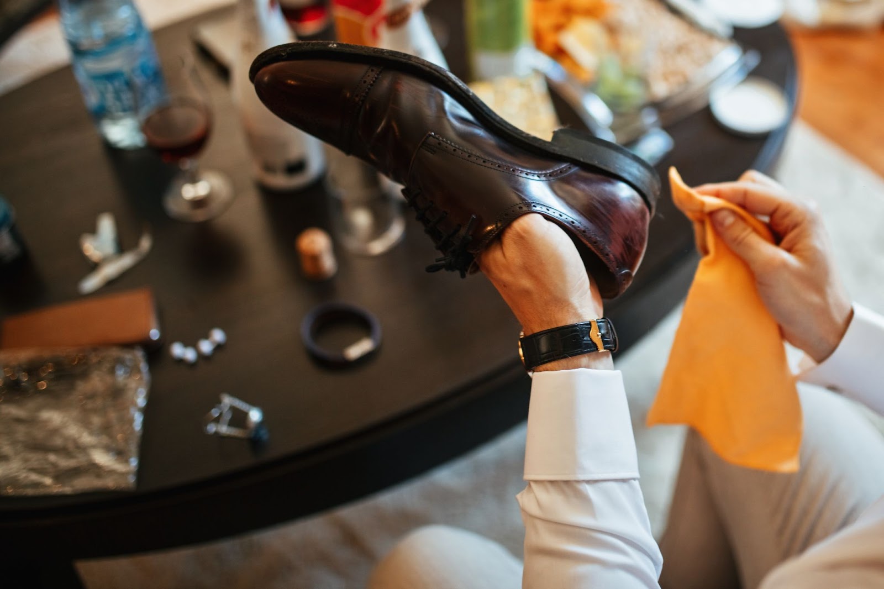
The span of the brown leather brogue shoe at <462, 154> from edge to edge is 115 mm.
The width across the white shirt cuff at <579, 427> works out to 71 mm.
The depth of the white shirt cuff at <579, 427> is 624 mm.
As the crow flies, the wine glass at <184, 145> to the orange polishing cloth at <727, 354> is 488 mm.
